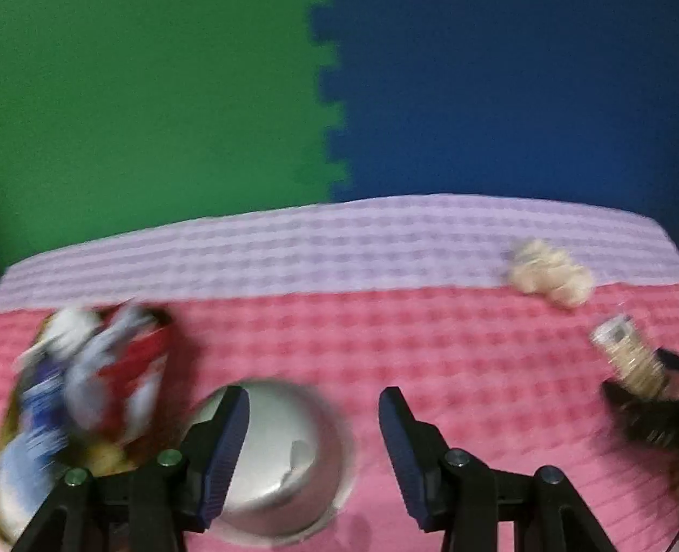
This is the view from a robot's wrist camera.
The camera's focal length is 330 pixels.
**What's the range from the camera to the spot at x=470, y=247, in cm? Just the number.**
32.4

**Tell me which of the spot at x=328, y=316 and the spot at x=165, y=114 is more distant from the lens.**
spot at x=165, y=114

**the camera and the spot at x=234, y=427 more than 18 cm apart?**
No.

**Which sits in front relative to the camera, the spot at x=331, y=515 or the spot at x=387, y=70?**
spot at x=331, y=515

